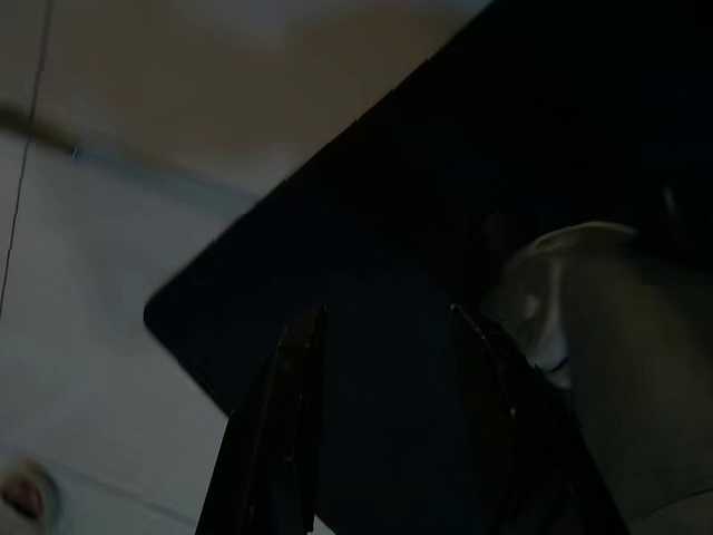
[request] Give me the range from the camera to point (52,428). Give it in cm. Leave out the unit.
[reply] 81.8
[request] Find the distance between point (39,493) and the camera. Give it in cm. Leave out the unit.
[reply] 82.9
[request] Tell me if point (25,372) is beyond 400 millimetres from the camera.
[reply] Yes
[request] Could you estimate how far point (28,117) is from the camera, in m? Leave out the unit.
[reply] 0.665
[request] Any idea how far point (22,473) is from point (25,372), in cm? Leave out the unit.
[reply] 19.6
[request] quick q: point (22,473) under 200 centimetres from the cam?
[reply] Yes
